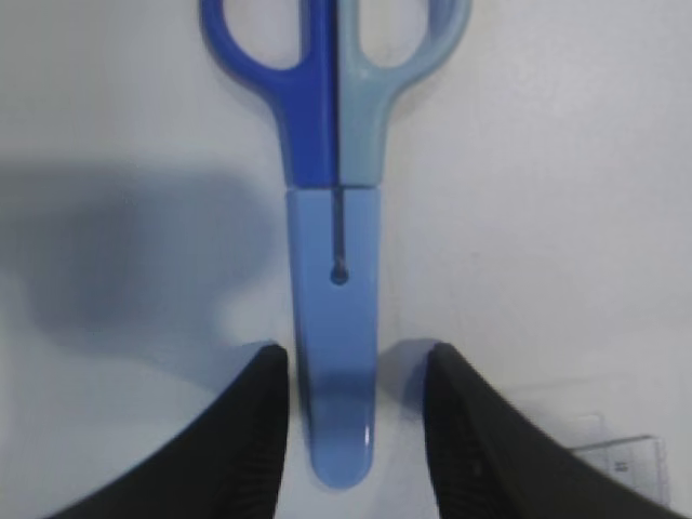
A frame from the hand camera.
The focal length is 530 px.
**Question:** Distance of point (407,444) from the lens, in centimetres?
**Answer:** 12.6 centimetres

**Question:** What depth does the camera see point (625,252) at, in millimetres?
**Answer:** 118 millimetres

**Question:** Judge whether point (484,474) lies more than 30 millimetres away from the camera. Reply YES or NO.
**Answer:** YES

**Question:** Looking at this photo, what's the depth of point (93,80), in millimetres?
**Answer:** 113 millimetres

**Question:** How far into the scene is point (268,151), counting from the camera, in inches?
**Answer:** 4.5 inches

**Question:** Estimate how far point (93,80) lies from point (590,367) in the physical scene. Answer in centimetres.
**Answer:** 12.6 centimetres

